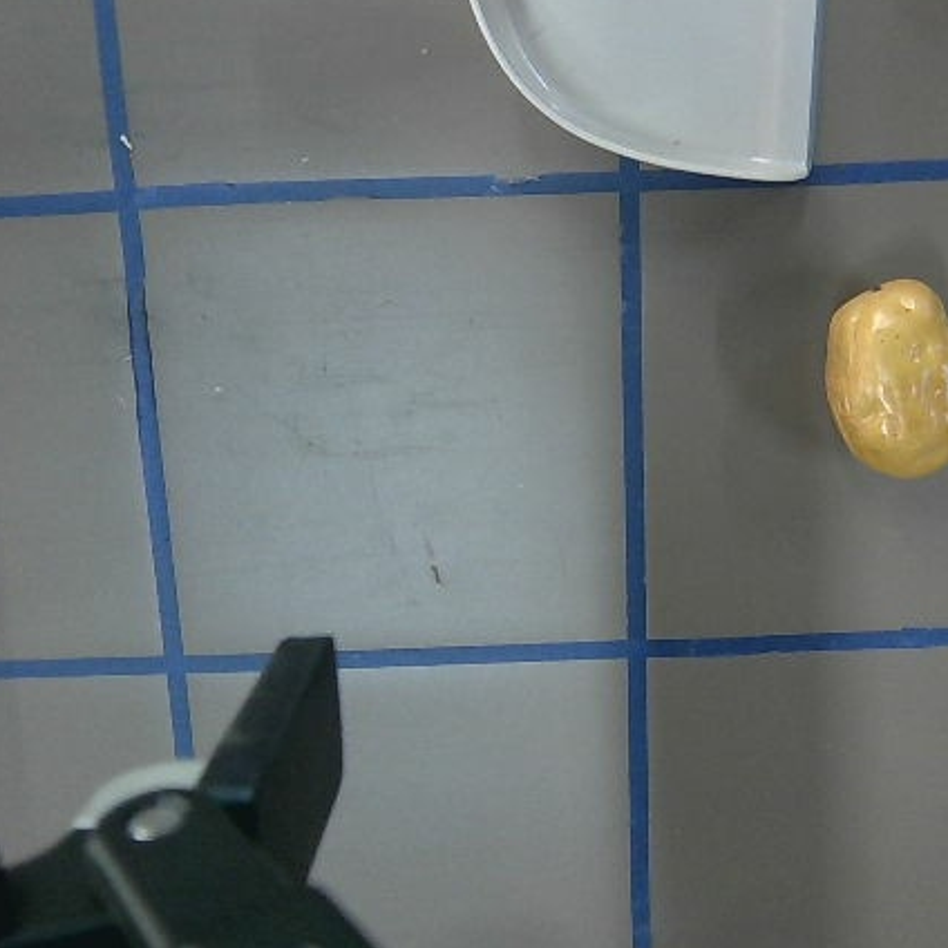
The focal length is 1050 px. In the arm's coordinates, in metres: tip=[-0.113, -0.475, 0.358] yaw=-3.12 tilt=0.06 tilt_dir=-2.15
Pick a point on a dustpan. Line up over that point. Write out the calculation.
Dustpan: at (645, 7)
Spot straight below the gripper: (594, 373)
Gap right in the picture ≈ 0.026 m
Gap up in the picture ≈ 0.169 m
Picture right, in the arm's axes = (cos(yaw), sin(yaw)) = (cos(-3.12), sin(-3.12)) = (-1.000, -0.022)
Picture up, in the arm's axes = (-sin(yaw), cos(yaw)) = (0.022, -1.000)
Move = gap right * picture right + gap up * picture up = 0.026 * (-1.000, -0.022) + 0.169 * (0.022, -1.000) = (-0.022, -0.170) m
New position = tip + move = (-0.113, -0.475) + (-0.022, -0.170) = (-0.135, -0.645) m
Distance to move = sqrt((-0.022)^2 + (-0.170)^2) = 0.171 m
Lined up already (within 0.02 m)? 0.171 >= 0.02, so no
